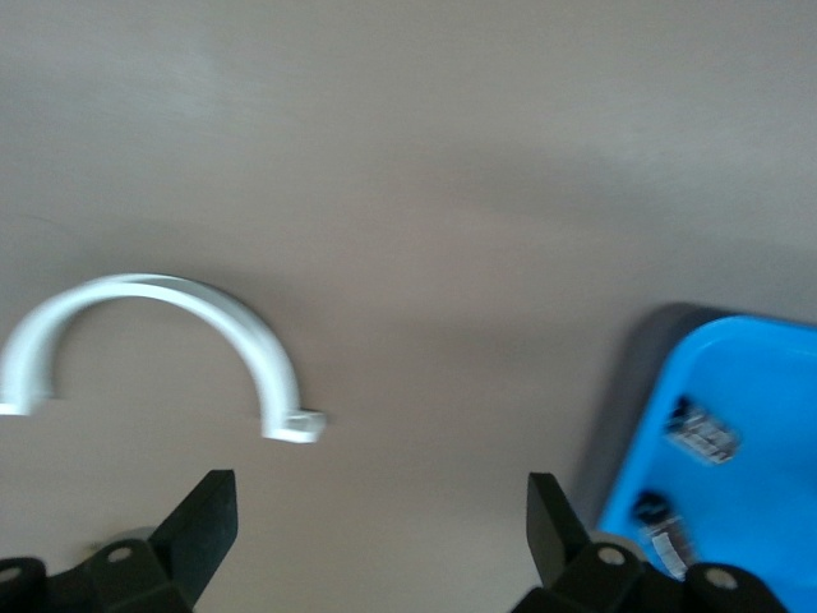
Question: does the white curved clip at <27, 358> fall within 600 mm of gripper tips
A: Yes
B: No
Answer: A

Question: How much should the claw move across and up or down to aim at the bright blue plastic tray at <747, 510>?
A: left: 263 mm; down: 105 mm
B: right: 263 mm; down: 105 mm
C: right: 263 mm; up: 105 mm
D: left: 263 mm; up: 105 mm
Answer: B

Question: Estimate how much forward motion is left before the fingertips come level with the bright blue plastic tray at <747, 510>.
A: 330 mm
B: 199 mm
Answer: B

